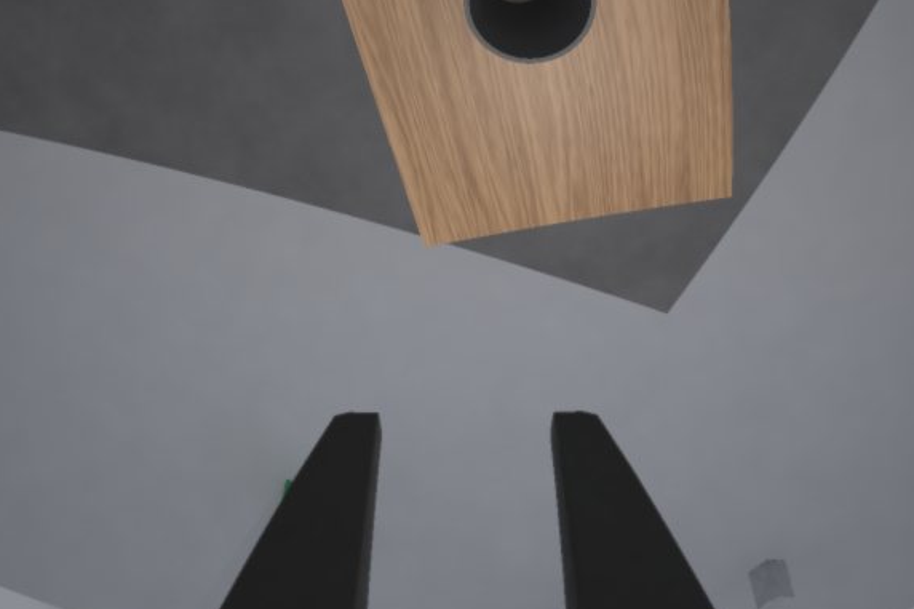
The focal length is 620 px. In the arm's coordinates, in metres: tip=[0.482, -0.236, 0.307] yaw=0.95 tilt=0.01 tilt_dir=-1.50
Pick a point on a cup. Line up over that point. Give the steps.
Cup: pixel (529, 11)
Spot straight below the gripper: (467, 10)
Error right in the picture ≈ 0.041 m
Error up in the picture ≈ -0.019 m
Picture right, in the arm's axes = (cos(yaw), sin(yaw)) = (cos(0.95), sin(0.95)) = (0.582, 0.813)
Picture up, in the arm's axes = (-sin(yaw), cos(yaw)) = (-0.813, 0.582)
Move = error right × picture right + error up × picture up = 0.041 × (0.582, 0.813) + (-0.019) × (-0.813, 0.582) = (0.039, 0.022) m
New position = tip + move = (0.482, -0.236) + (0.039, 0.022) = (0.521, -0.214) m
Distance to move = √(0.039² + 0.022²) = 0.045 m
Already lined up (within 0.02 m)? 0.045 ≥ 0.02, so no
